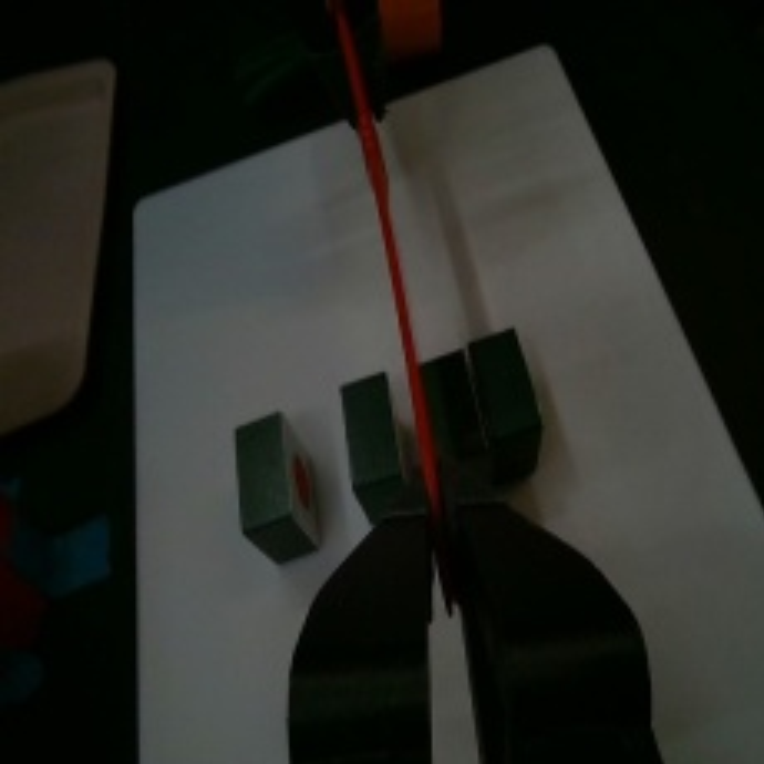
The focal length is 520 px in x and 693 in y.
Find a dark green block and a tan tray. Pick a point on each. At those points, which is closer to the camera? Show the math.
Dark green block: at (280, 513), depth ≈ 20.4 cm
Tan tray: at (54, 124), depth ≈ 31.4 cm
Compare the depths: 20.4 < 31.4
Answer: dark green block
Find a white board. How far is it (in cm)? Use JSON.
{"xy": [260, 280], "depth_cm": 26.9}
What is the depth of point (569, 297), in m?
0.249
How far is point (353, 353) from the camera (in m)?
0.252
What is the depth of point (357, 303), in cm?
26.0
